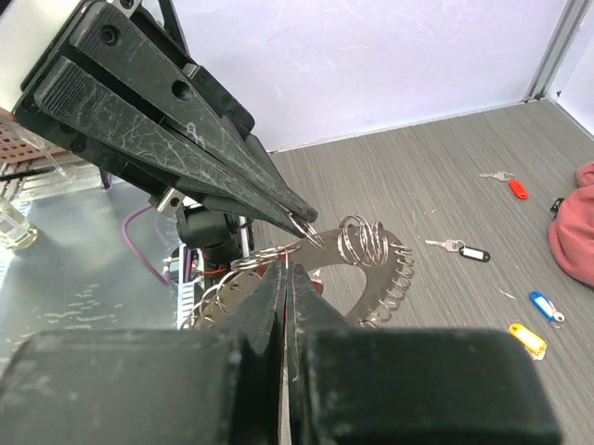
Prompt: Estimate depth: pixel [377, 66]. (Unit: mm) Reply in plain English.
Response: About 758 millimeters from the camera.

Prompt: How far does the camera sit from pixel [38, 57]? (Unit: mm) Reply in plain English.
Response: I'd estimate 148 millimeters.

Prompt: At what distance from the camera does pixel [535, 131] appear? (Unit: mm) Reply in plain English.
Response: Maybe 758 millimeters.

